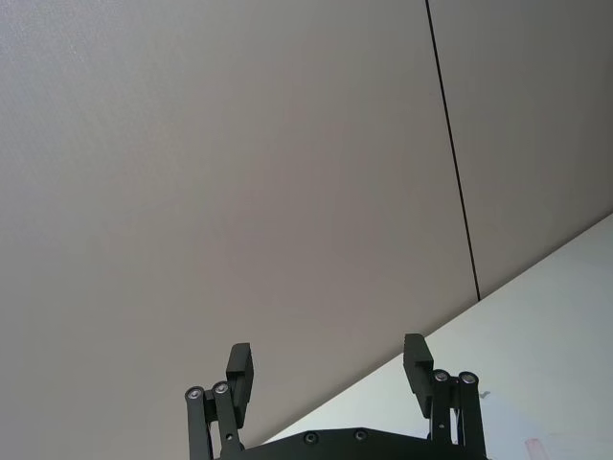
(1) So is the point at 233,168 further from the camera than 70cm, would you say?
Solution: nope
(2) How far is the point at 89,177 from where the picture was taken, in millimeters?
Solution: roughly 307mm
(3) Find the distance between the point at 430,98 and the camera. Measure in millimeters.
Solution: roughly 434mm
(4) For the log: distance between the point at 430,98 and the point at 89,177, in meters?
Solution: roughly 0.361m
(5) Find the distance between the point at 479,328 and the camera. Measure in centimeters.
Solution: roughly 46.8cm
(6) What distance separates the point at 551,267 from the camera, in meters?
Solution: roughly 0.541m
